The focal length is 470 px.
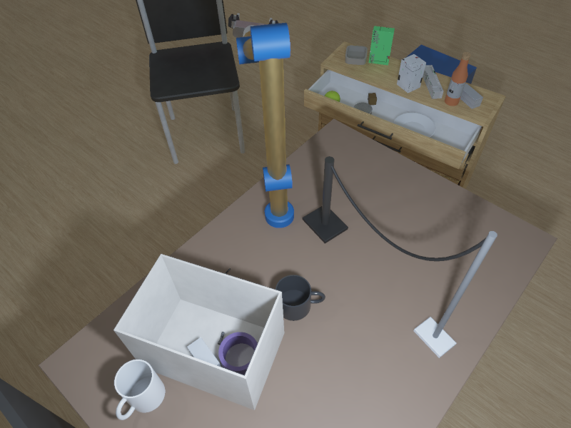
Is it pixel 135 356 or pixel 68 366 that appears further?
pixel 68 366

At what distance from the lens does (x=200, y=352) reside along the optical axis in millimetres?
1138

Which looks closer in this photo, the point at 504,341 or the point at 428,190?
the point at 428,190

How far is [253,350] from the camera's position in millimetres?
1163

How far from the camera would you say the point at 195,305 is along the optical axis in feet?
4.077

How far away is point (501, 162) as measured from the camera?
2563 millimetres

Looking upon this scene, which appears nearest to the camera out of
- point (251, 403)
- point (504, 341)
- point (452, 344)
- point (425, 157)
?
point (251, 403)

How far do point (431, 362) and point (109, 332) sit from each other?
815 millimetres

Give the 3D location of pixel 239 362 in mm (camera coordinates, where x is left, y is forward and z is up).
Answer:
(113, 1146, -364)

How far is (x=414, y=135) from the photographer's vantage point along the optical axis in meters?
1.927

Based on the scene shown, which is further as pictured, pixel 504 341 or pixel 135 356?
pixel 504 341

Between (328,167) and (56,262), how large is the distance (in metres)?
1.642

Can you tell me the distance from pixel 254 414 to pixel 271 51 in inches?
31.50

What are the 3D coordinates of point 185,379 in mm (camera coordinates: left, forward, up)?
(233, 1083, -384)

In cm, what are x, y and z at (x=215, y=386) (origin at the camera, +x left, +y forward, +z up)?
(15.5, 103.8, -38.5)

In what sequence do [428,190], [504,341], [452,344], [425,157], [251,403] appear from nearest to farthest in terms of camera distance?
[251,403] → [452,344] → [428,190] → [504,341] → [425,157]

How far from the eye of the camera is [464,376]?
3.654ft

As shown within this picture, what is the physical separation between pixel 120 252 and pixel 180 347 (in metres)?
1.221

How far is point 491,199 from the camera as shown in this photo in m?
2.408

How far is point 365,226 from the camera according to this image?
1.392m

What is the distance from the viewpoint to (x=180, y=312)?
1.232 meters

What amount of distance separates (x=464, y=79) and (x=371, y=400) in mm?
1367

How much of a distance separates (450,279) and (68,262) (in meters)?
1.775
